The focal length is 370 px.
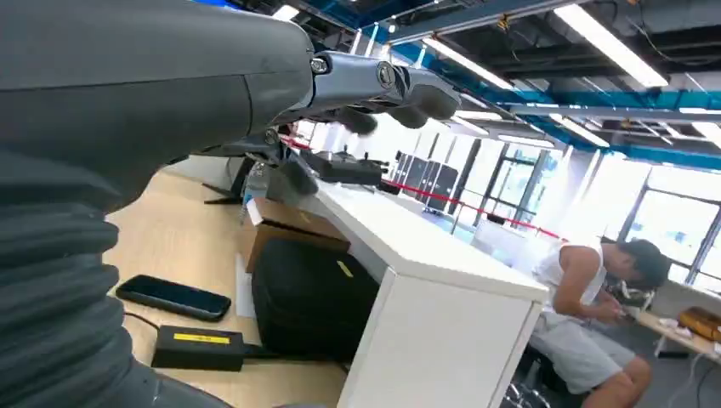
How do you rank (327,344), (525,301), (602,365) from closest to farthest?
(525,301) → (327,344) → (602,365)

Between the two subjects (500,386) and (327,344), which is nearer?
(500,386)

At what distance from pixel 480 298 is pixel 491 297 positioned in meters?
0.014

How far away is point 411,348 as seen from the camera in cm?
35.8

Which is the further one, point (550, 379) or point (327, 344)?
point (550, 379)

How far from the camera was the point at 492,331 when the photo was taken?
1.270 ft

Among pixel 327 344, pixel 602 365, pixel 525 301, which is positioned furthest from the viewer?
pixel 602 365

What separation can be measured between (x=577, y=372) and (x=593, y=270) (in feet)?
1.629

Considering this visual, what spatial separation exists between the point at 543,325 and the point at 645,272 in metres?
0.588

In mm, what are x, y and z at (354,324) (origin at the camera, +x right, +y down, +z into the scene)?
(-18, 183, 564)

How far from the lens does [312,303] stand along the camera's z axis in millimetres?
532

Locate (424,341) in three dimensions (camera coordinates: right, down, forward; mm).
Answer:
(57, 134, 360)

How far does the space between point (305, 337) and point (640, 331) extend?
216.9 cm

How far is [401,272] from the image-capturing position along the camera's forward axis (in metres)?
0.334

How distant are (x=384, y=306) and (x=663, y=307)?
2539mm

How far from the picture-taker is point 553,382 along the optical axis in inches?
78.29

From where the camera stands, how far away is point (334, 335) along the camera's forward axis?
21.80 inches

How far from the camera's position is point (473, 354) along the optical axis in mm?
385

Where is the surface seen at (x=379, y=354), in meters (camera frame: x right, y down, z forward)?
(0.012, 0.142, 0.346)

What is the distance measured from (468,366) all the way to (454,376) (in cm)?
1.9

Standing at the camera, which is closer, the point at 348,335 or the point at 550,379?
the point at 348,335

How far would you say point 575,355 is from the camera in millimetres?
1637

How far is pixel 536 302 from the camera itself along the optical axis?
400 millimetres
